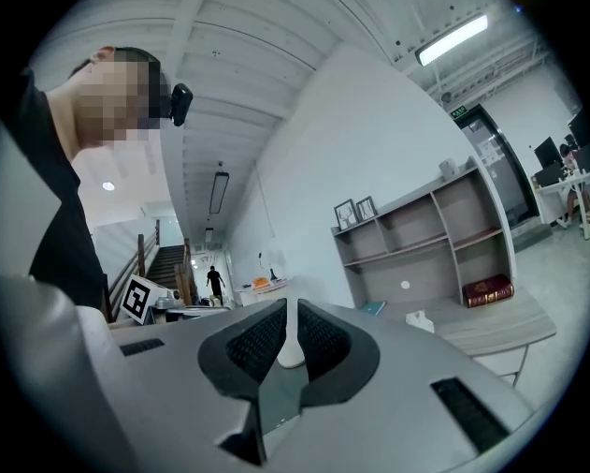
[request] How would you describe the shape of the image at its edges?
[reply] The image has a circular fisheye view with dark corners.
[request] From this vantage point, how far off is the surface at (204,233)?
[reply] 3.84 m from the camera.
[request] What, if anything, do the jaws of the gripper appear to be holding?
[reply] A white object
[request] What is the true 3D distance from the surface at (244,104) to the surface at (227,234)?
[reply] Around 3.42 m, point to point.
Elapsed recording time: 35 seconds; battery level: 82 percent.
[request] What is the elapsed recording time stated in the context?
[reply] 35 seconds
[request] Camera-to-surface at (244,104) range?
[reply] The camera is 1.02 m from the surface at (244,104).
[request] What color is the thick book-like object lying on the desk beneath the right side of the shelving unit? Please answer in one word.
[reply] Red
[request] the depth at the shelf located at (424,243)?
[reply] About 0.53 m from the camera.
